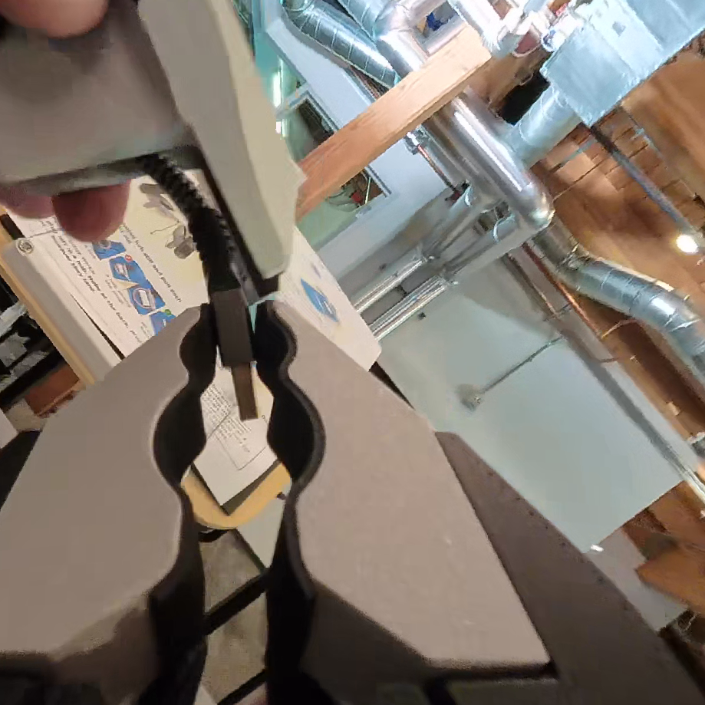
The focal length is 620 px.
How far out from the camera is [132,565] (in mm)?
69

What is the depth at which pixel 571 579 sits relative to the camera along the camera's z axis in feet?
0.255

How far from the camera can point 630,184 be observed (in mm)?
4268

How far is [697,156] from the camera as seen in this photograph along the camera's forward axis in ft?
10.309

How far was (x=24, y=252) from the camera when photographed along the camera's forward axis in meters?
0.416

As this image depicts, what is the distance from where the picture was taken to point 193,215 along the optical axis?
149 millimetres

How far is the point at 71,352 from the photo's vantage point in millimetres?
424

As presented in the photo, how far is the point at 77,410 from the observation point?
9.1cm

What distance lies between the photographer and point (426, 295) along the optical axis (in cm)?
469.6
